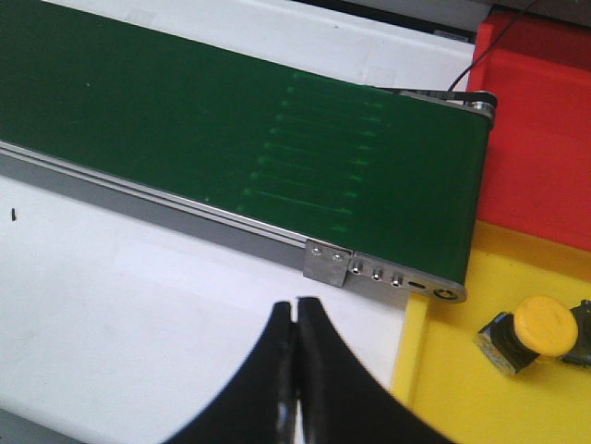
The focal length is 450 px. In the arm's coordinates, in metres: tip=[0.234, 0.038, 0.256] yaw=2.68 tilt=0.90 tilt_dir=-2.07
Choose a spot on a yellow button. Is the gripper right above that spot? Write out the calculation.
Yellow button: at (545, 326)
Spot straight below the gripper: (292, 434)
Offset right in the image ≈ 0.158 m
Offset up in the image ≈ 0.052 m
Image right, in the arm's axes = (cos(yaw), sin(yaw)) = (cos(2.68), sin(2.68)) = (-0.895, 0.445)
Image up, in the arm's axes = (-sin(yaw), cos(yaw)) = (-0.445, -0.895)
Move = offset right * image right + offset up * image up = 0.158 * (-0.895, 0.445) + 0.052 * (-0.445, -0.895) = (-0.165, 0.024) m
New position = tip + move = (0.234, 0.038) + (-0.165, 0.024) = (0.069, 0.062) m
Distance to move = sqrt((-0.165)^2 + 0.024^2) = 0.167 m
Lined up (within 0.02 m)? 0.167 >= 0.02, so no
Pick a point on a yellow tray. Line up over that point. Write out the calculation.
Yellow tray: at (444, 398)
Spot straight below the gripper: (292, 434)
Offset right in the image ≈ 0.113 m
Offset up in the image ≈ 0.023 m
Image right, in the arm's axes = (cos(yaw), sin(yaw)) = (cos(2.68), sin(2.68)) = (-0.895, 0.445)
Image up, in the arm's axes = (-sin(yaw), cos(yaw)) = (-0.445, -0.895)
Move = offset right * image right + offset up * image up = 0.113 * (-0.895, 0.445) + 0.023 * (-0.445, -0.895) = (-0.111, 0.030) m
New position = tip + move = (0.234, 0.038) + (-0.111, 0.030) = (0.123, 0.068) m
Distance to move = sqrt((-0.111)^2 + 0.030^2) = 0.115 m
Lined up already (within 0.02 m)? 0.115 >= 0.02, so no
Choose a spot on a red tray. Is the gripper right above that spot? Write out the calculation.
Red tray: at (545, 139)
Spot straight below the gripper: (292, 434)
Offset right in the image ≈ 0.251 m
Offset up in the image ≈ 0.257 m
Image right, in the arm's axes = (cos(yaw), sin(yaw)) = (cos(2.68), sin(2.68)) = (-0.895, 0.445)
Image up, in the arm's axes = (-sin(yaw), cos(yaw)) = (-0.445, -0.895)
Move = offset right * image right + offset up * image up = 0.251 * (-0.895, 0.445) + 0.257 * (-0.445, -0.895) = (-0.339, -0.118) m
New position = tip + move = (0.234, 0.038) + (-0.339, -0.118) = (-0.105, -0.080) m
Distance to move = sqrt((-0.339)^2 + (-0.118)^2) = 0.359 m
Lined up (within 0.02 m)? 0.359 >= 0.02, so no
